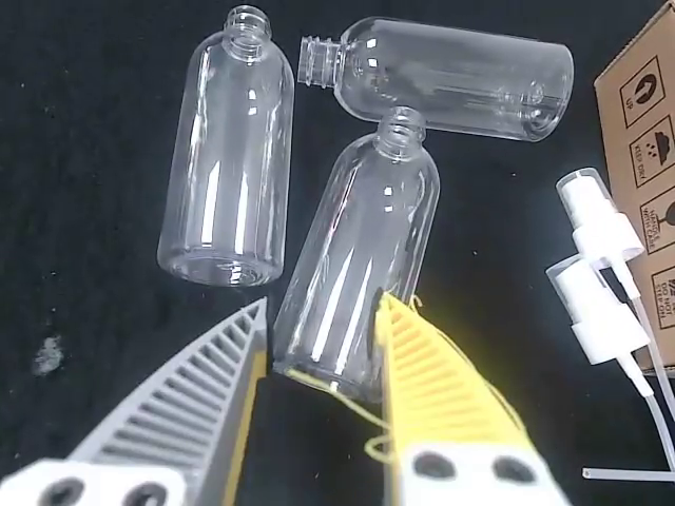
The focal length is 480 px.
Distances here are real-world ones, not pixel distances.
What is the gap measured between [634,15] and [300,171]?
0.233 m

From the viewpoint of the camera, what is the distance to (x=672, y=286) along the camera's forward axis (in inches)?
7.27

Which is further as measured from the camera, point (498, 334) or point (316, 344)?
point (498, 334)

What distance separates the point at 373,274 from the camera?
0.539ft

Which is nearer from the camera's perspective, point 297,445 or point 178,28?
point 297,445

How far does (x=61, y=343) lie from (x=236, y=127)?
9.7 centimetres

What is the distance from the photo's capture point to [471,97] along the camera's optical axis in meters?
0.199

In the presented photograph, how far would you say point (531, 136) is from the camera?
21.1 cm

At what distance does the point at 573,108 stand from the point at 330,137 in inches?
5.04

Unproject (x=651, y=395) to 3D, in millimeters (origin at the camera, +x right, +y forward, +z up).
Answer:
(124, 182, -57)

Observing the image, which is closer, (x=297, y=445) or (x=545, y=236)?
(x=297, y=445)

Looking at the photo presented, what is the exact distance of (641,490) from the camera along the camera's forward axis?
6.97 inches

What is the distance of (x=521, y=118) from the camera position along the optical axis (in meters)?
0.203

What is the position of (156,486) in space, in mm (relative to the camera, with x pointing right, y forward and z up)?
(-26, 73, -36)

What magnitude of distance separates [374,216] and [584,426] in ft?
0.374

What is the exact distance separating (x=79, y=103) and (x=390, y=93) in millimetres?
131

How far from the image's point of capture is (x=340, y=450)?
0.168 meters

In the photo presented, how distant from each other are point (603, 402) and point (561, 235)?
0.232ft

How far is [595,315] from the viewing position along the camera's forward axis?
18.8 cm

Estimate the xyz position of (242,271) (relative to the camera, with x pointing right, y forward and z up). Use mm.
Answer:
(-28, 161, -9)

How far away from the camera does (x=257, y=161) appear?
16.6 cm
